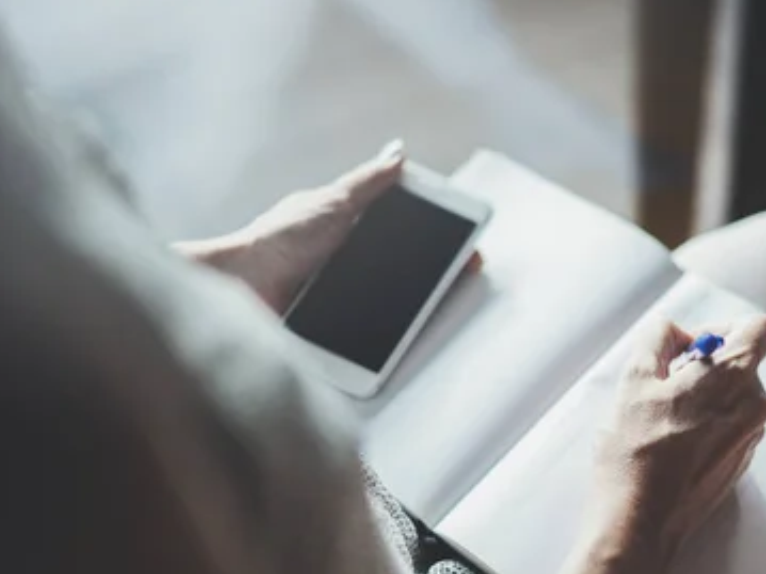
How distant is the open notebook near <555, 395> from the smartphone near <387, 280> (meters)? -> Approx. 0.112 m
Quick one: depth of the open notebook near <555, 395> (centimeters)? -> Approx. 99.9 cm
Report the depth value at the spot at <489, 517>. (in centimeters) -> Approx. 94.0 cm
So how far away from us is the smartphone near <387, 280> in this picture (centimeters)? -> Approx. 100.3 cm
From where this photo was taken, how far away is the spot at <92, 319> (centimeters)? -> Approx. 59.8 cm
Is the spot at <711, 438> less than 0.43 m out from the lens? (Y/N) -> N
